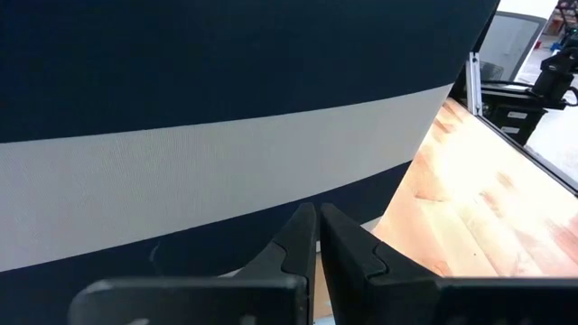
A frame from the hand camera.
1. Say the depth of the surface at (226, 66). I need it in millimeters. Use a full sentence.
From where the picture was taken, the surface at (226, 66) is about 106 millimeters away.
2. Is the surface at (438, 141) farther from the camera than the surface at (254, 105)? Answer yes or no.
yes
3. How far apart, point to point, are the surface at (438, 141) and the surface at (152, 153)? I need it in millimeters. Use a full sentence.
The distance separating the surface at (438, 141) and the surface at (152, 153) is roughly 488 millimeters.
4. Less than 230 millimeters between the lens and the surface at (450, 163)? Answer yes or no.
no
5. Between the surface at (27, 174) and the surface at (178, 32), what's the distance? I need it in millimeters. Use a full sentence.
The distance from the surface at (27, 174) to the surface at (178, 32) is 69 millimeters.
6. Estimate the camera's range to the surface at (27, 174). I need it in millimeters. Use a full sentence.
From the viewpoint of this photo, the surface at (27, 174) is 96 millimeters away.
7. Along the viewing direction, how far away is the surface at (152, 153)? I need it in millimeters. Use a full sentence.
The range from the camera to the surface at (152, 153) is 112 millimeters.
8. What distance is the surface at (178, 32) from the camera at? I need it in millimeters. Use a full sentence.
The surface at (178, 32) appears at a camera distance of 93 millimeters.
